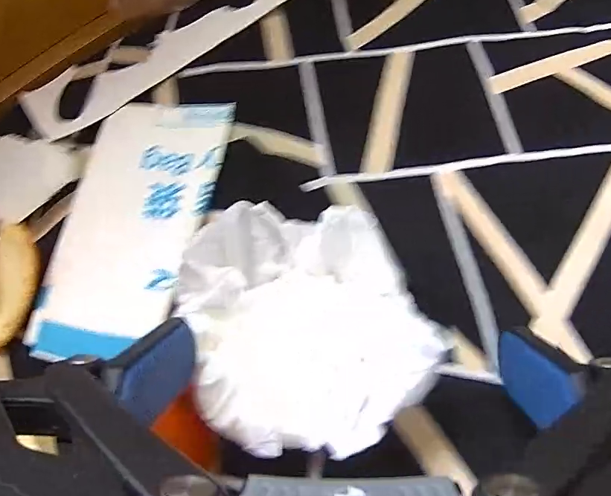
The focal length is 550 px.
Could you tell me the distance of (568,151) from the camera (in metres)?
0.195

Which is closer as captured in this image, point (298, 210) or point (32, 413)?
point (32, 413)

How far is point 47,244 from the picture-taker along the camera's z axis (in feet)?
0.685

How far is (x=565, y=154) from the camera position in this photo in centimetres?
19.5

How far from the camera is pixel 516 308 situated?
0.559 feet

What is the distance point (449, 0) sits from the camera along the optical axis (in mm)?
244

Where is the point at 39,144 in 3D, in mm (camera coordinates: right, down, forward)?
(-120, -44, 225)

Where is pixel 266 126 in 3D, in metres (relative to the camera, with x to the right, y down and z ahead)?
(-0.016, -0.049, 0.220)

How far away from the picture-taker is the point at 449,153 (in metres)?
0.203

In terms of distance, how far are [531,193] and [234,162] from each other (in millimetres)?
114

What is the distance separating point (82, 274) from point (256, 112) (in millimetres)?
95

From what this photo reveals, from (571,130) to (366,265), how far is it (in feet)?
0.389

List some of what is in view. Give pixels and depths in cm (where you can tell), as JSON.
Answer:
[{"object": "black patterned cloth", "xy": [582, 111], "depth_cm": 20.3}, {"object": "crumpled white tissue", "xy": [314, 326]}]

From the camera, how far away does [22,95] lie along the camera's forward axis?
0.781 ft

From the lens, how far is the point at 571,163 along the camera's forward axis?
19.2 cm

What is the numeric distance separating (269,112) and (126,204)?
69mm

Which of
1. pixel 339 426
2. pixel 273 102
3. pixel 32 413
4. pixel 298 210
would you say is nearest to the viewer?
pixel 32 413
